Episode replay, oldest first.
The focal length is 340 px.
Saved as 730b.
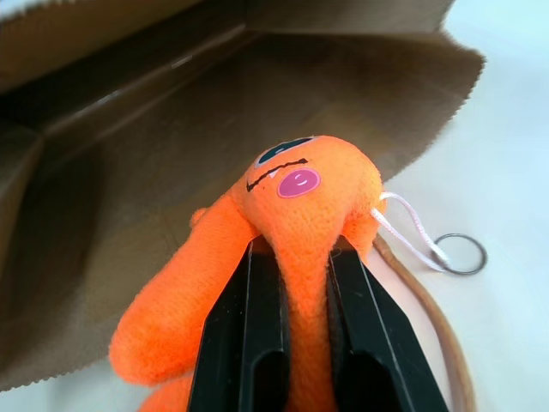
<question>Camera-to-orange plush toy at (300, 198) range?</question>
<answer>8.3 centimeters.</answer>
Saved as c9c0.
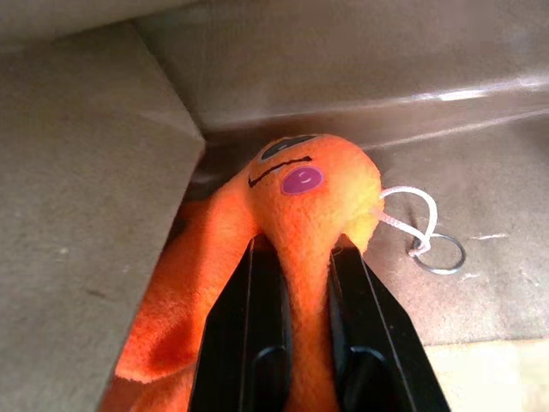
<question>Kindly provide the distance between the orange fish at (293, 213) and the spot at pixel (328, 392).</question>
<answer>3.8 centimeters.</answer>
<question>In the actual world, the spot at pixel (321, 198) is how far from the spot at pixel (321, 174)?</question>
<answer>0.8 centimeters.</answer>
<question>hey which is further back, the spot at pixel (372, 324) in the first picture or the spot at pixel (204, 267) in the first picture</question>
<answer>The spot at pixel (204, 267) in the first picture.</answer>
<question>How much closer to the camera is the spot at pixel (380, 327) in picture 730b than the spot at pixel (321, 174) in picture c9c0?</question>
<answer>2.6 centimeters.</answer>
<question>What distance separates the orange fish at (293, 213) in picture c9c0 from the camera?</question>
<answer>8.0 centimeters.</answer>
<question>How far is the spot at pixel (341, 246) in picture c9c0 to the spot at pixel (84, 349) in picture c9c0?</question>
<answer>5.6 centimeters.</answer>
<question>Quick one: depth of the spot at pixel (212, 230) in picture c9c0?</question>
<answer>10.4 centimeters.</answer>
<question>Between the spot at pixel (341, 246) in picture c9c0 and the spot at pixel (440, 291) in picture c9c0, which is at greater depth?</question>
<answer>The spot at pixel (440, 291) in picture c9c0.</answer>
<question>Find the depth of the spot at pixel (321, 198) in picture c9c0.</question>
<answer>8.1 centimeters.</answer>
